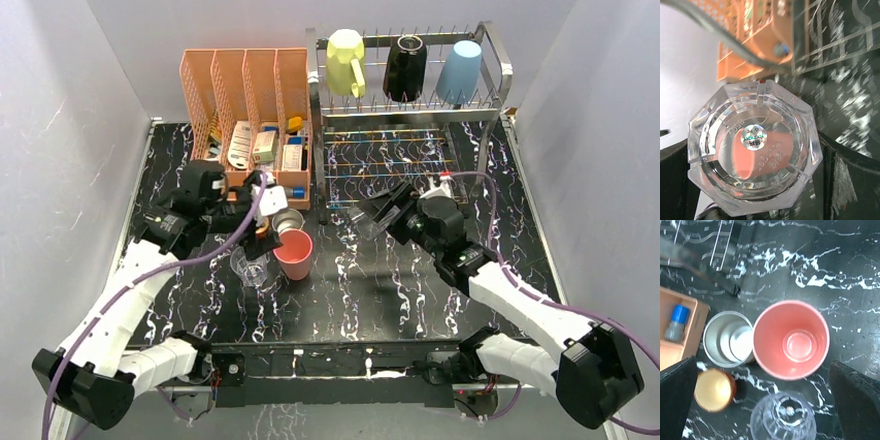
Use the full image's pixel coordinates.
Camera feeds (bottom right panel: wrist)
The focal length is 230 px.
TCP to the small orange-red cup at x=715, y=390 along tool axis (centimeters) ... 7.9
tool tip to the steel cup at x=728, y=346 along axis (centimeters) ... 16.0
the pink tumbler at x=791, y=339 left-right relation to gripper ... right
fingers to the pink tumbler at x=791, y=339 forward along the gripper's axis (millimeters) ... 155
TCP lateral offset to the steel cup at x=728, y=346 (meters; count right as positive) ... -0.062
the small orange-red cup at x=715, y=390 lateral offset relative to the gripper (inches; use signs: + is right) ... -2.9
